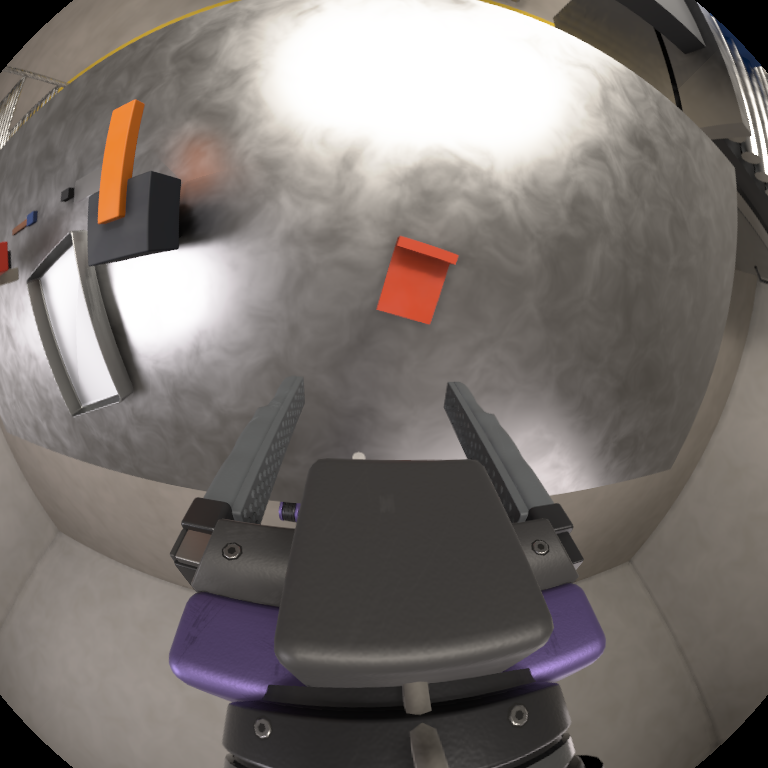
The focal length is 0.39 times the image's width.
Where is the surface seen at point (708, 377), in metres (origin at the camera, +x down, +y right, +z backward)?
(-0.015, 0.725, -0.379)

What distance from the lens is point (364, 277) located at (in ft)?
0.97

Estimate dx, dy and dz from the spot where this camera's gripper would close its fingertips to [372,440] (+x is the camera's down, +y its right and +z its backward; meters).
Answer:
(0.069, -0.010, -0.213)

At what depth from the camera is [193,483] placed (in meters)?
0.41

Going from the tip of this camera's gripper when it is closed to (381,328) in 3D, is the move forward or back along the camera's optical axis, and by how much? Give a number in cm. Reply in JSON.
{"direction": "forward", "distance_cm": 15.3}

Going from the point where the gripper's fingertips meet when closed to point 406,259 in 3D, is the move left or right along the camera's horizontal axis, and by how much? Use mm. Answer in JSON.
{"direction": "right", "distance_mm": 28}

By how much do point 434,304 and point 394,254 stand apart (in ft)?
0.22

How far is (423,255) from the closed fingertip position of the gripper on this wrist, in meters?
0.19

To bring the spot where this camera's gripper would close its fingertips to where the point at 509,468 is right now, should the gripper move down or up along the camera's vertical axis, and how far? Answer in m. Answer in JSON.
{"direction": "down", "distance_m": 0.025}

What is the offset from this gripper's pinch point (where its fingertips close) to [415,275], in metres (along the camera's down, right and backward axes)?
(-0.117, 0.038, -0.126)

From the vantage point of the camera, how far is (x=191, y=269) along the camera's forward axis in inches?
10.92

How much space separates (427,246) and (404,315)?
79 mm

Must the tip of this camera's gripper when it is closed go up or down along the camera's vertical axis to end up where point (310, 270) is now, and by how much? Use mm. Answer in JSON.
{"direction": "up", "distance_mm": 124}

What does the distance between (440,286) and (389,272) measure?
5.6 cm

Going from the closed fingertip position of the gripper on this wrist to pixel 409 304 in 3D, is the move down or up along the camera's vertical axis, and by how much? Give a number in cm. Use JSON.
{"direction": "up", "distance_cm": 8.9}

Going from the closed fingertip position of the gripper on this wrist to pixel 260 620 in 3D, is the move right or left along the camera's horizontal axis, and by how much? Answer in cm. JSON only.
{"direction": "left", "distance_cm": 1.6}

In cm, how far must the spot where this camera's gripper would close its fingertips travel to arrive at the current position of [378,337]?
16.6

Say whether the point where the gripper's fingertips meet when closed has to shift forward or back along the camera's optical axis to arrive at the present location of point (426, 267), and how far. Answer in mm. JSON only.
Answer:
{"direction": "forward", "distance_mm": 123}

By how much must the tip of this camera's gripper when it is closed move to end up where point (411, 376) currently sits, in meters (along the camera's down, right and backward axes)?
(-0.013, 0.037, -0.178)

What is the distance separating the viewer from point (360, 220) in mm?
272
